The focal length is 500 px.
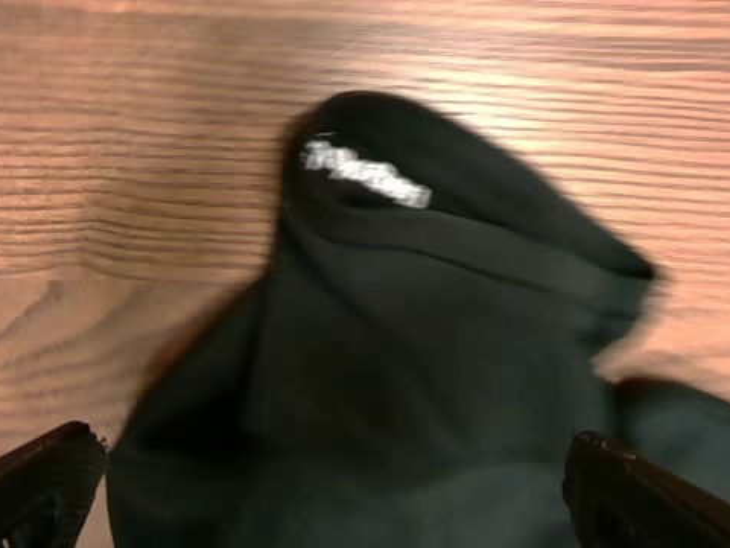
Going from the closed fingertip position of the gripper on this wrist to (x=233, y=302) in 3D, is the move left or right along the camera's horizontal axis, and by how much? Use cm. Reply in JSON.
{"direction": "left", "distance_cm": 4.0}

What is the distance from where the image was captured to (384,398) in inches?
7.31

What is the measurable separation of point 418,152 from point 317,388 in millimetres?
92

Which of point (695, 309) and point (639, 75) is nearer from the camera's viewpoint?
point (639, 75)

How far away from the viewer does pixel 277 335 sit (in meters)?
0.178

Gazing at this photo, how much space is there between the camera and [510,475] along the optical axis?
19.7 centimetres

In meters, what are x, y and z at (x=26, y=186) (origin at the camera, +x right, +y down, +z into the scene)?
(-0.116, -0.030, 0.160)

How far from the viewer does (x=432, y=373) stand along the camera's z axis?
18.5 cm

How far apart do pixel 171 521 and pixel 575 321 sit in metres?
0.172

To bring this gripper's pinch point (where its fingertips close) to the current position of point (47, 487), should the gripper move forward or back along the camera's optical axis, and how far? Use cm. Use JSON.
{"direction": "back", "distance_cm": 1.9}

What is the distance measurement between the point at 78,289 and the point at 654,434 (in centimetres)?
22.5

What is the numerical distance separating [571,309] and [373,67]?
111 millimetres

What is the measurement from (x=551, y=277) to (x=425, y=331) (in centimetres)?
4.9

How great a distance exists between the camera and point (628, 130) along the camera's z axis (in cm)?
17.5

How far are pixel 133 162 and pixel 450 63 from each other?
0.111 meters

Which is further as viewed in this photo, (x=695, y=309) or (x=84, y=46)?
(x=695, y=309)

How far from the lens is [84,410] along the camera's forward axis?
179 millimetres

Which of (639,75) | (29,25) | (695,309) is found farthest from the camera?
(695,309)

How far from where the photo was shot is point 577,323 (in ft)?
0.616

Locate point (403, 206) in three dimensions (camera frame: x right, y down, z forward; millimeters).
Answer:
(13, -23, 170)

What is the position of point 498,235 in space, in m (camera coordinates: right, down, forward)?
(0.046, -0.014, 0.176)

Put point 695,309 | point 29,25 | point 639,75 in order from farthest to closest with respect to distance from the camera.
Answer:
point 695,309
point 639,75
point 29,25

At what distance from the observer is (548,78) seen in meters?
0.169

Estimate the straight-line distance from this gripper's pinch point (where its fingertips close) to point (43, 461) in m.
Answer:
0.049

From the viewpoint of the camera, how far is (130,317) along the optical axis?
173mm

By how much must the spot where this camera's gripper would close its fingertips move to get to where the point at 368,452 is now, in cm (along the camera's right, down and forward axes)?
(0.8, 3.5, 9.4)
